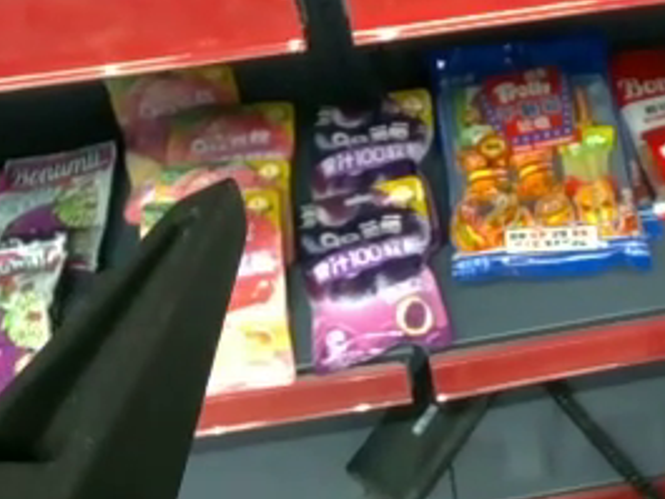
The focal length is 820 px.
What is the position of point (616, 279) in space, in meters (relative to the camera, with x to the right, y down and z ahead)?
(0.224, 0.025, 0.626)

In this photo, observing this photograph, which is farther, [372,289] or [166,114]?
[166,114]

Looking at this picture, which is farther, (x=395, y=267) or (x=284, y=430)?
(x=284, y=430)

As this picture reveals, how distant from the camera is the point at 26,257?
2.403 ft

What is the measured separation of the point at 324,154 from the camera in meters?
0.721

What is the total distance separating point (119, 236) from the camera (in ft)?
2.462

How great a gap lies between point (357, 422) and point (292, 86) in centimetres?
42.1

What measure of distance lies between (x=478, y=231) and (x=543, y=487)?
1.438 feet

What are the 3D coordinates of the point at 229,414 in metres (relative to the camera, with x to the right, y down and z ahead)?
(-0.077, 0.131, 0.674)

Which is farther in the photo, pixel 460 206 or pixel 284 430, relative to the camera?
pixel 284 430

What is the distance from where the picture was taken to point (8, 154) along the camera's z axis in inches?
34.05

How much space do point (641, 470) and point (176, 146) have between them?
62.6 cm

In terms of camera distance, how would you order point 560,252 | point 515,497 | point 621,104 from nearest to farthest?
point 560,252 → point 621,104 → point 515,497

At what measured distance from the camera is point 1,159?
86.0cm

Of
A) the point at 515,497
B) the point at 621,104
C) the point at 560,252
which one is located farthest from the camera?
the point at 515,497

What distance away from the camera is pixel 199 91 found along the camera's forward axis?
0.736 meters

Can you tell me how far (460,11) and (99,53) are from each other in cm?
13.5

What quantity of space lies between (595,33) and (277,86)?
29.5 centimetres

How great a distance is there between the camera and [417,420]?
942mm

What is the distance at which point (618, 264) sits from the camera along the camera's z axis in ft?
2.057

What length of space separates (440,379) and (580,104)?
0.862 feet

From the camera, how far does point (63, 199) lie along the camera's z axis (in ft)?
2.525

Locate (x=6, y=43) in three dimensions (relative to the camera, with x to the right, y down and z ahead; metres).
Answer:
(-0.116, -0.075, 0.331)
